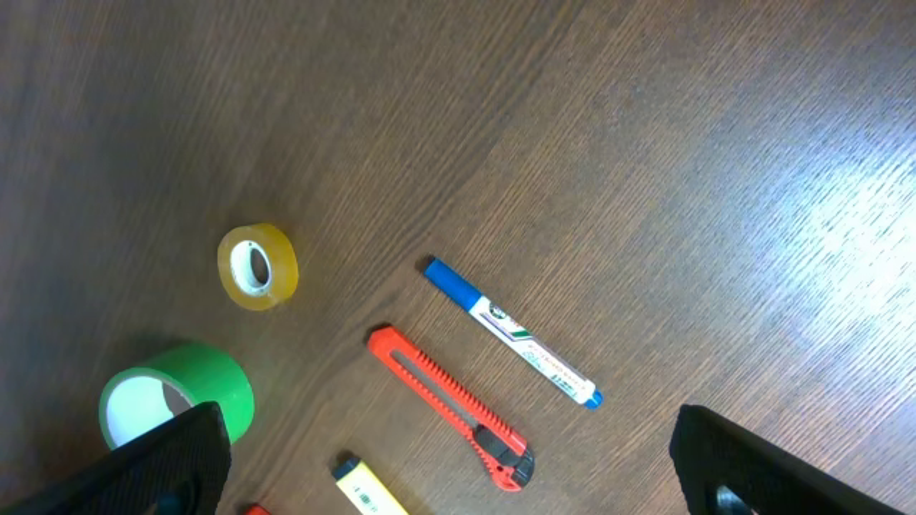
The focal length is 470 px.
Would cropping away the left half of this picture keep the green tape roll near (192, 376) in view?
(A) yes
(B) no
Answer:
B
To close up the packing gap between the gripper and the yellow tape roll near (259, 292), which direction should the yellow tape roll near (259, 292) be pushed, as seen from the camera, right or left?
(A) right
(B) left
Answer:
A
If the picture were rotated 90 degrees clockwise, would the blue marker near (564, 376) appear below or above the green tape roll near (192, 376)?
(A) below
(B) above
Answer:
A
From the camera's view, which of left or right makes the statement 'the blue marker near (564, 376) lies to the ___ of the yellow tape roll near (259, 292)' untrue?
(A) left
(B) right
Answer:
A
